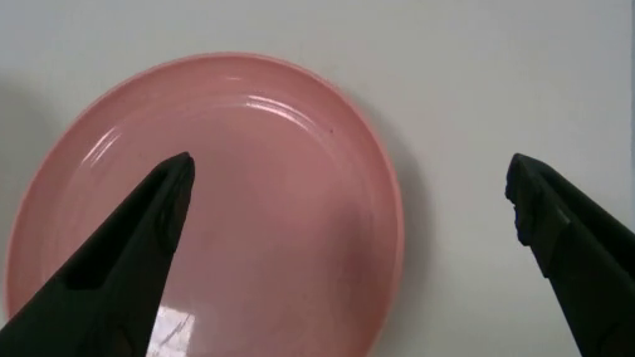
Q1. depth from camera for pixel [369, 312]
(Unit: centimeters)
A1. Relative to the camera, pixel [369, 312] sits at a depth of 17.4 centimeters.

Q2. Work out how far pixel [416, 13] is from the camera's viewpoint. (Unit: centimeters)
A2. The camera is separated from pixel [416, 13] by 22.3 centimeters.

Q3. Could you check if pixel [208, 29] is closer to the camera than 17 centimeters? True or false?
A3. False.

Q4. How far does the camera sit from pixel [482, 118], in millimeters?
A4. Along the camera's viewing axis, pixel [482, 118] is 207 millimeters out.

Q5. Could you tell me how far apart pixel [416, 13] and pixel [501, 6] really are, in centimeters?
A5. The actual distance between pixel [416, 13] and pixel [501, 6] is close to 4.6 centimeters.

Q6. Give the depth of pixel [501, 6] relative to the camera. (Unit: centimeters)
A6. Pixel [501, 6] sits 22.1 centimeters from the camera.

